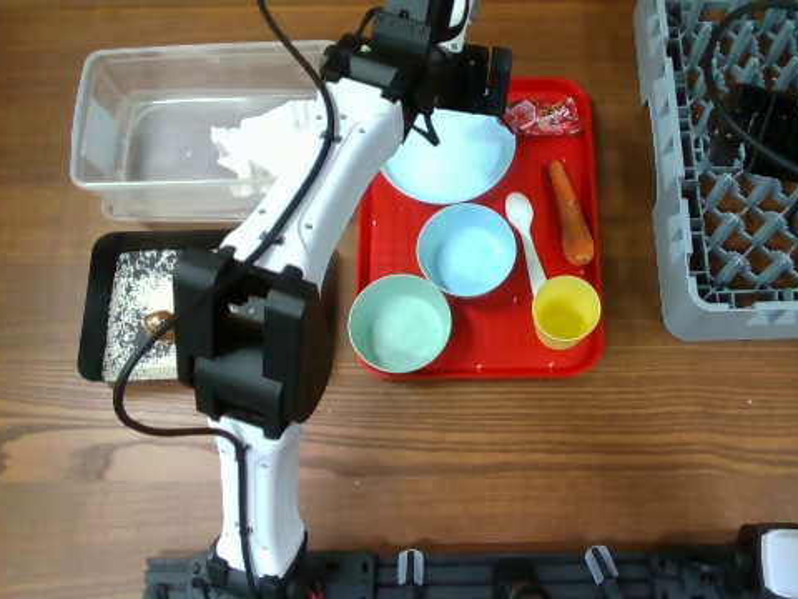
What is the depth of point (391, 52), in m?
0.597
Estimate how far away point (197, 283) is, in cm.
48.4
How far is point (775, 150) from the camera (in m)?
0.615
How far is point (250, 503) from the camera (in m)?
0.608
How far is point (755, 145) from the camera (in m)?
0.611
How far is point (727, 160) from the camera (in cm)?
64.0
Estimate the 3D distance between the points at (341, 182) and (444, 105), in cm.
26.8
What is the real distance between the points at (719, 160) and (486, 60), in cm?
25.3
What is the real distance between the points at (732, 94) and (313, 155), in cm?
34.0
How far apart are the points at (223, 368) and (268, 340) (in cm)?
5.4
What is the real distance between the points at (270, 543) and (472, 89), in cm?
46.4
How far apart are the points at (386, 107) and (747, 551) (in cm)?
51.0
